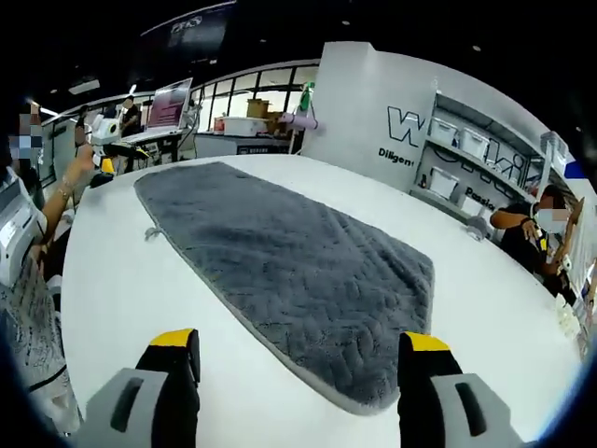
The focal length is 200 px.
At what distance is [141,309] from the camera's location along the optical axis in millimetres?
138

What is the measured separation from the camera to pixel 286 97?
3121mm

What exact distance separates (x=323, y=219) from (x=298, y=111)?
91.44 inches

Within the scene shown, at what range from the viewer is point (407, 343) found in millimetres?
85

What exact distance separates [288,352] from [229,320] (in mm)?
60

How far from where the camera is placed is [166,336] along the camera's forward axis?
0.075 meters

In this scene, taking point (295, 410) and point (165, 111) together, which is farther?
point (165, 111)

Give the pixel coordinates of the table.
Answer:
[121,299]

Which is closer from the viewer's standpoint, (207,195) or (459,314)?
(459,314)

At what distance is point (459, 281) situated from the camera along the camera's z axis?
0.283 meters

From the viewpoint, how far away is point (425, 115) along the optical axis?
1708 millimetres

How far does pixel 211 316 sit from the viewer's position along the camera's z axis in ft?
0.522

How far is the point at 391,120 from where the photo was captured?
2.010m

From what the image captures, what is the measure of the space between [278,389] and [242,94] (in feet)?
17.544

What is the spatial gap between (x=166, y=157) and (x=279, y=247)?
4.581 metres

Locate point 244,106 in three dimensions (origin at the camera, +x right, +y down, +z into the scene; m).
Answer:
(-1.313, -3.225, 3.809)

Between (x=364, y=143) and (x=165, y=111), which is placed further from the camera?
(x=364, y=143)

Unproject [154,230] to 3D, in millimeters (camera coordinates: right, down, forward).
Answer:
(-224, -16, 244)
